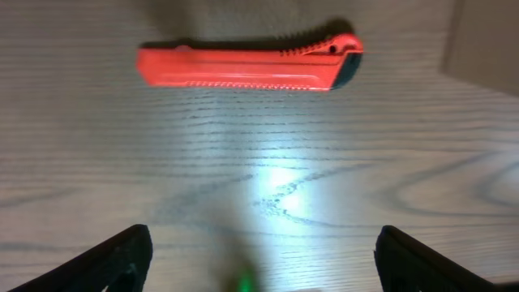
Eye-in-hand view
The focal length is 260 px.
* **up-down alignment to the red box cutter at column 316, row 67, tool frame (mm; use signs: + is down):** -42
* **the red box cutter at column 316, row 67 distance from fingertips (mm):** 122
